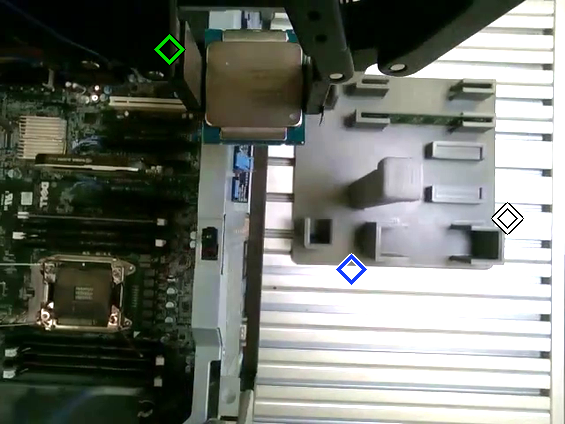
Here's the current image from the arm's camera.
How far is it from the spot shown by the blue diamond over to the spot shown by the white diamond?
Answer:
Roughly 18.2 cm in a straight line.
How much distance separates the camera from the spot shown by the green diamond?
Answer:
It's roughly 10.4 cm from the lens.
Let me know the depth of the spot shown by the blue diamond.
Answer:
Estimated at 37.9 cm.
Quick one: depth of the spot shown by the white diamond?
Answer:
It's roughly 38.3 cm from the lens.
